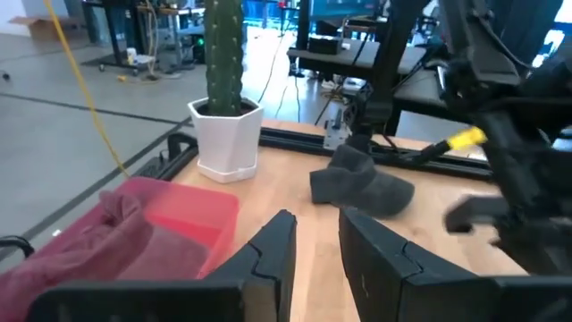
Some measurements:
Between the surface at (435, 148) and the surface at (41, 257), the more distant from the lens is the surface at (435, 148).
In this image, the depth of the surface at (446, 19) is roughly 0.385 meters.
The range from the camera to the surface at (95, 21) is 4.480 meters.
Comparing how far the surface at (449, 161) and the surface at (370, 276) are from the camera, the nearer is the surface at (370, 276).
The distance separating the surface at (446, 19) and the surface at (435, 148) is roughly 0.328 meters.
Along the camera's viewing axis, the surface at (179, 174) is 0.593 meters out.
